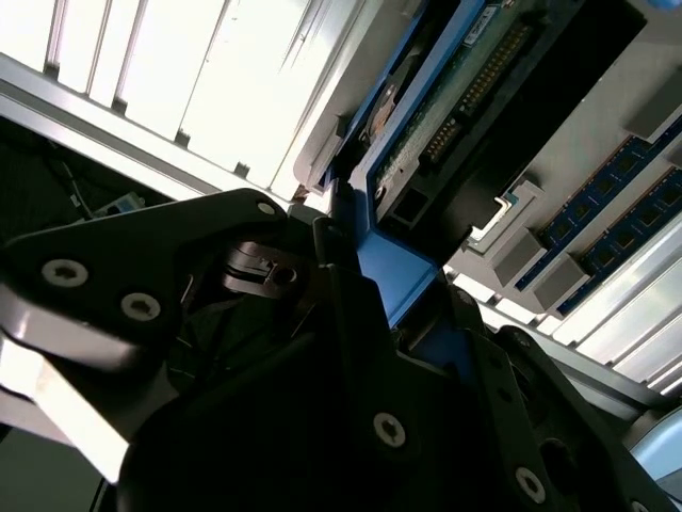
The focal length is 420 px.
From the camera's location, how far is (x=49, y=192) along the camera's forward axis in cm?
117.3

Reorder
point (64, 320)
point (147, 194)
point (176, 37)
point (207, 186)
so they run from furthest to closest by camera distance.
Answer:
point (147, 194), point (207, 186), point (176, 37), point (64, 320)

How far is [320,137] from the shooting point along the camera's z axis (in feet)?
0.820

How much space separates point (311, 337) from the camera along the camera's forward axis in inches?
3.39

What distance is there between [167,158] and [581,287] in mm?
274

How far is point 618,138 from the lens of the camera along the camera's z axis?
24.0 cm

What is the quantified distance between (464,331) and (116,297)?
7.7 centimetres

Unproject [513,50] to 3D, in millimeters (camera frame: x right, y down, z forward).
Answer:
(45, -53, 108)

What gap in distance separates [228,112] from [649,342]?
34.9 cm

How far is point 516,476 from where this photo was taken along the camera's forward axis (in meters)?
0.067

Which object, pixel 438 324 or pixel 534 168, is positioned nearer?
pixel 438 324

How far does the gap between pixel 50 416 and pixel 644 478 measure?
11.3cm

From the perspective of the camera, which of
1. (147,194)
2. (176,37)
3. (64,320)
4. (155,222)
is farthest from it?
(147,194)

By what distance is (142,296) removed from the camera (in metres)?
0.070

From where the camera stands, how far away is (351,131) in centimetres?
22.4

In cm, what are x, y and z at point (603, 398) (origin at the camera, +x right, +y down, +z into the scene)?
(22.3, 12.2, 35.2)

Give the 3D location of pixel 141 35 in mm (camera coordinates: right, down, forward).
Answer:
(-109, -120, 230)

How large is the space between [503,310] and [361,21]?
21.8 centimetres

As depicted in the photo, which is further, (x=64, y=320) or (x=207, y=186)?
(x=207, y=186)

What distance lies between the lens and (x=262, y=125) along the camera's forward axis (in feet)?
0.826

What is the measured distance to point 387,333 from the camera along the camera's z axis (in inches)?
3.37

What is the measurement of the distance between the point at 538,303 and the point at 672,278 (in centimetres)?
9.5

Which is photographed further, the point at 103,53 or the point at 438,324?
the point at 103,53
